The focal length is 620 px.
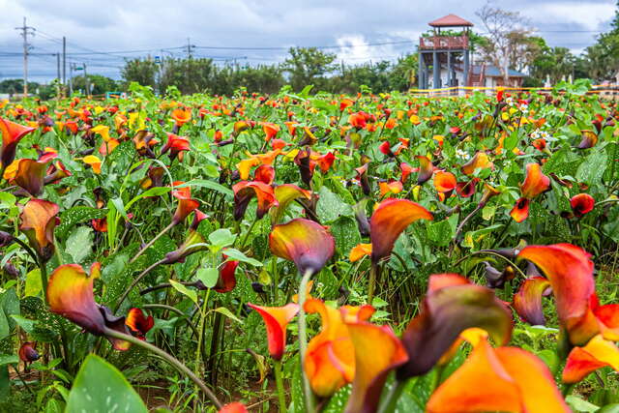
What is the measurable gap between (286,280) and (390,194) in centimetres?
53

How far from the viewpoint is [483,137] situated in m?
3.57

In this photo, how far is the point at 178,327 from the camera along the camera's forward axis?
4.90ft

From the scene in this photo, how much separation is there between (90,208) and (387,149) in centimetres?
130

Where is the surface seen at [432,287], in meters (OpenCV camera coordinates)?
(0.09, 0.06, 0.44)

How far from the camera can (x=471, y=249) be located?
1.88m

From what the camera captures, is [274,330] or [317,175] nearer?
[274,330]

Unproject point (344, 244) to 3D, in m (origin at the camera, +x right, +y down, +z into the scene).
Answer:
(0.09, 0.09, 1.54)

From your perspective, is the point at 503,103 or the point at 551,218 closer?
the point at 551,218

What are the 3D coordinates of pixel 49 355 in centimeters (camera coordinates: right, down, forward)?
(-63, 36, 150)

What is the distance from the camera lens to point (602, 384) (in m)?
1.08

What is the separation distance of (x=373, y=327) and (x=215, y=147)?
7.38 ft

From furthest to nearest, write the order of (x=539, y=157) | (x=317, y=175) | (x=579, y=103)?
(x=579, y=103) > (x=539, y=157) > (x=317, y=175)

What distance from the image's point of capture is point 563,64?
239 feet

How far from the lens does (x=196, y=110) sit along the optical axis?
5.10m

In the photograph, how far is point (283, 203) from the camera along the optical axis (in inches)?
42.8

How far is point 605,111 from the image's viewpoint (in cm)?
586

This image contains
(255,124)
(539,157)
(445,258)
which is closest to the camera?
(445,258)

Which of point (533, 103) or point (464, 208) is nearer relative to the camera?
point (464, 208)

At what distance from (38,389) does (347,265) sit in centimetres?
75

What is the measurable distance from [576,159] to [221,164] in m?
1.44

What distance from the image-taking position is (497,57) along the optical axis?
51.6 m

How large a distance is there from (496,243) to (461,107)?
4.42 m
